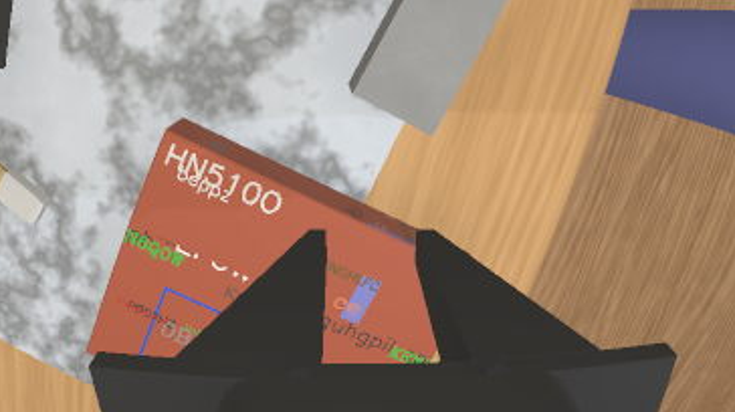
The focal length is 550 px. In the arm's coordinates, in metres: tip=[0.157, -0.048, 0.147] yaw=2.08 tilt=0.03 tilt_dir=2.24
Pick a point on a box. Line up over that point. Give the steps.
Box: at (233, 233)
Spot straight below the gripper: (354, 166)
Gap right in the image ≈ -0.055 m
Gap up in the image ≈ -0.022 m
Image right, in the arm's axes = (cos(yaw), sin(yaw)) = (cos(2.08), sin(2.08)) = (-0.487, 0.873)
Image up, in the arm's axes = (-sin(yaw), cos(yaw)) = (-0.873, -0.487)
Move = gap right × image right + gap up × image up = -0.055 × (-0.487, 0.873) + (-0.022) × (-0.873, -0.487) = (0.046, -0.037) m
Goal = tip + move = (0.157, -0.048) + (0.046, -0.037) = (0.203, -0.085) m
Distance to move = √(0.046² + (-0.037)²) = 0.059 m
Lined up already (within 0.02 m)? 0.059 ≥ 0.02, so no
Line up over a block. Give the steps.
Block: at (435, 27)
Spot straight below the gripper: (354, 166)
Gap right in the image ≈ 0.028 m
Gap up in the image ≈ 0.067 m
Image right, in the arm's axes = (cos(yaw), sin(yaw)) = (cos(2.08), sin(2.08)) = (-0.487, 0.873)
Image up, in the arm's axes = (-sin(yaw), cos(yaw)) = (-0.873, -0.487)
Move = gap right × image right + gap up × image up = 0.028 × (-0.487, 0.873) + 0.067 × (-0.873, -0.487) = (-0.072, -0.008) m
Goal = tip + move = (0.157, -0.048) + (-0.072, -0.008) = (0.085, -0.056) m
Distance to move = √((-0.072)² + (-0.008)²) = 0.072 m
Lined up already (within 0.02 m)? 0.072 ≥ 0.02, so no
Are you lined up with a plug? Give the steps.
Plug: at (17, 192)
Spot straight below the gripper: (354, 166)
Gap right in the image ≈ -0.176 m
Gap up in the image ≈ -0.011 m
Image right, in the arm's axes = (cos(yaw), sin(yaw)) = (cos(2.08), sin(2.08)) = (-0.487, 0.873)
Image up, in the arm's axes = (-sin(yaw), cos(yaw)) = (-0.873, -0.487)
Move = gap right × image right + gap up × image up = -0.176 × (-0.487, 0.873) + (-0.011) × (-0.873, -0.487) = (0.095, -0.148) m
Goal = tip + move = (0.157, -0.048) + (0.095, -0.148) = (0.252, -0.196) m
Distance to move = √(0.095² + (-0.148)²) = 0.176 m
Lined up (within 0.02 m)? 0.176 ≥ 0.02, so no
